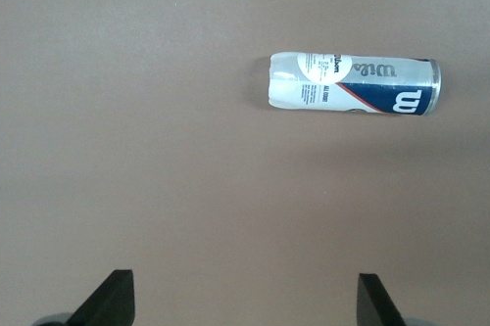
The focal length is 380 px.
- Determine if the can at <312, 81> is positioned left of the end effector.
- no
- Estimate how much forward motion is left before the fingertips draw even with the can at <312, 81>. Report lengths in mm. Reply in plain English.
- Looking down the gripper's axis, the fingertips are behind the can at <312, 81> by 324 mm.
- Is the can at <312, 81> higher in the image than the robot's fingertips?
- Yes.
